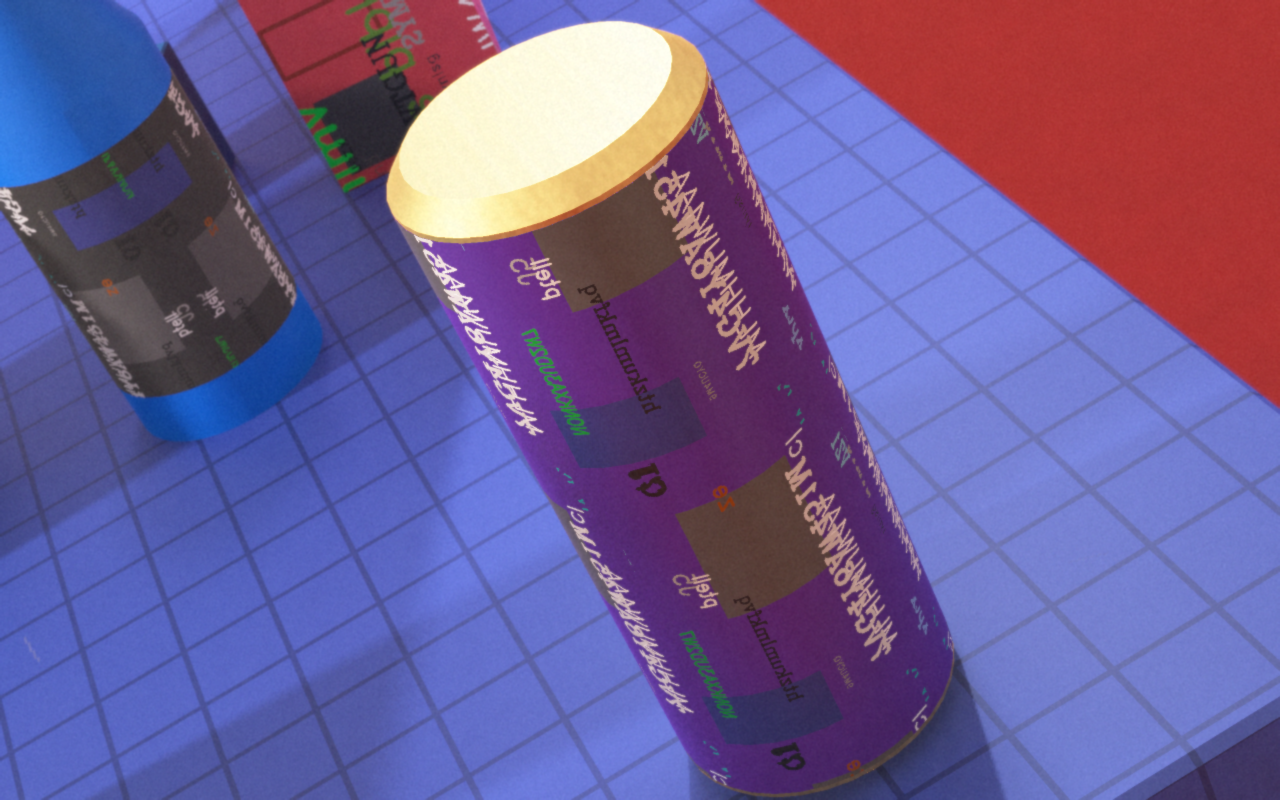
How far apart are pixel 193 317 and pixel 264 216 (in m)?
0.105

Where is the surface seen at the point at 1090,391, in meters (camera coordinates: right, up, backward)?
(0.090, 0.002, -0.469)

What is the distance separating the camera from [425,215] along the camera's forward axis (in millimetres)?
348

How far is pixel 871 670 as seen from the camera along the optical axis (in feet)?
1.304

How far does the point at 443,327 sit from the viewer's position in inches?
22.90

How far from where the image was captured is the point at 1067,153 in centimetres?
195.1

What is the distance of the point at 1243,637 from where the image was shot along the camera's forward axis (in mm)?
403

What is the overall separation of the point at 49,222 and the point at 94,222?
11 millimetres

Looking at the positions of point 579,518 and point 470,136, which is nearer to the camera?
point 470,136

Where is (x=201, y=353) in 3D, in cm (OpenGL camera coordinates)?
(-10.7, 1.1, -57.0)

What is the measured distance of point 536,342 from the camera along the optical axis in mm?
352

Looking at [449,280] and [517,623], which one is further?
[517,623]

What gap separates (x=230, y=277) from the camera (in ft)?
1.861

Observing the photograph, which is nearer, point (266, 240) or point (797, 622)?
point (797, 622)

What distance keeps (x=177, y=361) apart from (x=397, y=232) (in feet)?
0.272

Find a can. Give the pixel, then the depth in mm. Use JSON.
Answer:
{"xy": [677, 401], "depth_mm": 358}

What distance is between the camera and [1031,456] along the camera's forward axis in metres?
0.461

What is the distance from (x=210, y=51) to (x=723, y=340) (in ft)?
1.487
